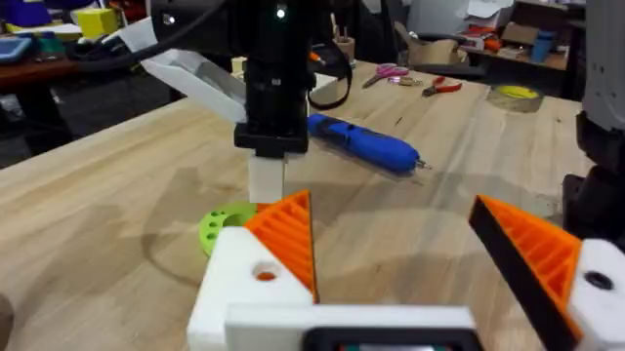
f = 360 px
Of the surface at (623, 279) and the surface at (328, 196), the surface at (623, 279) is higher.
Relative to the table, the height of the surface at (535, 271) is 19.1 centimeters.
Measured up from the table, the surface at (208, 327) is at 19.5 centimeters.
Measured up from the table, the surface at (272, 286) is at 19.7 centimeters.
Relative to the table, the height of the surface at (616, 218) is 4.3 centimeters.
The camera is 28.3 centimeters above the table.
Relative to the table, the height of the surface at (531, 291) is 18.5 centimeters.
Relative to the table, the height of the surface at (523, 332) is 0.0 centimeters.
